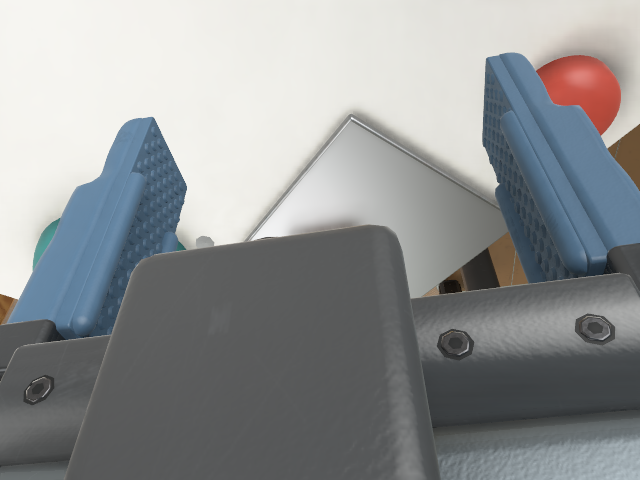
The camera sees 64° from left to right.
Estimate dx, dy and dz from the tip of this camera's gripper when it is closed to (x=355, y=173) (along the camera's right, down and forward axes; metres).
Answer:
(0.020, -0.006, 0.148)

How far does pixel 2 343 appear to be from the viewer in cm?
9.6

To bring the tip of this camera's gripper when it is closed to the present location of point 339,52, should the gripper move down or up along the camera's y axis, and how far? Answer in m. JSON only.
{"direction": "up", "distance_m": 0.060}

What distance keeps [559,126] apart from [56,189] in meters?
0.299

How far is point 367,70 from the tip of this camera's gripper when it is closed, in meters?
0.122

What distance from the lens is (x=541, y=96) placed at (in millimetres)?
121

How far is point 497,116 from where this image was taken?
0.135 metres

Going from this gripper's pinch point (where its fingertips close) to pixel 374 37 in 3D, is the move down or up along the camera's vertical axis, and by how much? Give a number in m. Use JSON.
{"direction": "up", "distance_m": 0.065}

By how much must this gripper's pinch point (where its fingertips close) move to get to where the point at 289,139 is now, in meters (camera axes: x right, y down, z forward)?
(-0.018, -0.024, 0.138)

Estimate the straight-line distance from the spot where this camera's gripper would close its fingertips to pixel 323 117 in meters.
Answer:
0.132

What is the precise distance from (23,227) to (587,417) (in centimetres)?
36.5

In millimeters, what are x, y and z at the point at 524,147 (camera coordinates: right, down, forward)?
(44, -20, 110)

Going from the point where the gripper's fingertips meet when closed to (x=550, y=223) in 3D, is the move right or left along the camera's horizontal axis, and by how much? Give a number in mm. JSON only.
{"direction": "right", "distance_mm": 43}

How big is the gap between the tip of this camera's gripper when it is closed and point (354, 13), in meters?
0.115

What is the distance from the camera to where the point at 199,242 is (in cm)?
6.2

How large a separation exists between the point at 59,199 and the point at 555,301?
32.3 centimetres

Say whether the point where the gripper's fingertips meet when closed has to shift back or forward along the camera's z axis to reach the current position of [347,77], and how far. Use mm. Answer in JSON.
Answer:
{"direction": "forward", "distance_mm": 111}

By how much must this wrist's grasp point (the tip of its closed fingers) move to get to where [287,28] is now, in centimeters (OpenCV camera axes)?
(-1.6, -6.8, 9.2)

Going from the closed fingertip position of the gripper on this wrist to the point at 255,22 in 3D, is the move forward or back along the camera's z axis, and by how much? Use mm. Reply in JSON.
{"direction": "forward", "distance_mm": 90}

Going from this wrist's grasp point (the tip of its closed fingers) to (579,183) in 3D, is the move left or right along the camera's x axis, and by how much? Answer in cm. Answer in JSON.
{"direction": "right", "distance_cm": 4.9}
